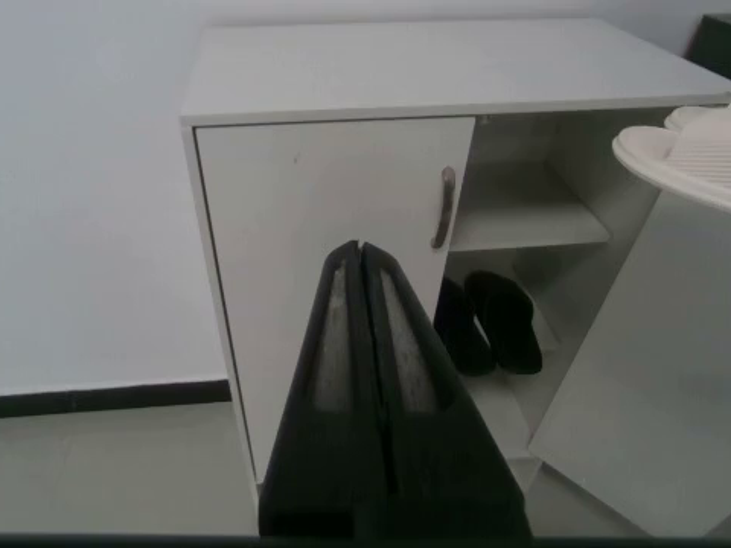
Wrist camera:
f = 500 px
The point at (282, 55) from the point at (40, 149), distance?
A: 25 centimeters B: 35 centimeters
B
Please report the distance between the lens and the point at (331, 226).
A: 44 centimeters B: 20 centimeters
A
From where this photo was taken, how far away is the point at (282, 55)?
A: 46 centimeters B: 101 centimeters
A
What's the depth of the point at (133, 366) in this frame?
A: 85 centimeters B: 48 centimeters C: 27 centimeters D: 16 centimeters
A
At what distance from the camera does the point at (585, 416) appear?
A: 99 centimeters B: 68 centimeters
B
